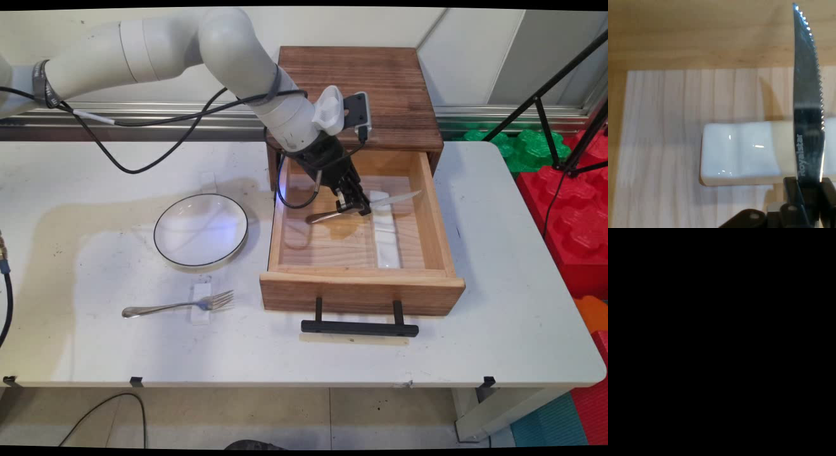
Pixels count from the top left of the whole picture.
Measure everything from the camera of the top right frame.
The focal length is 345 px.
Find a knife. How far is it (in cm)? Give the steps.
Pixel: (809, 114)
Opposite edges: (793, 95), (821, 94)
Span in the image = √((821 − 793)² + (95 − 94)²) = 28 px
Physical span ≈ 1.4 cm
Depth = focal length × physical span / span in the image = 345 × 1.4 / 28 = 17.2 cm
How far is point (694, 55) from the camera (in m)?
0.262
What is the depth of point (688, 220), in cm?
24.7
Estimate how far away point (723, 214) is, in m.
0.247
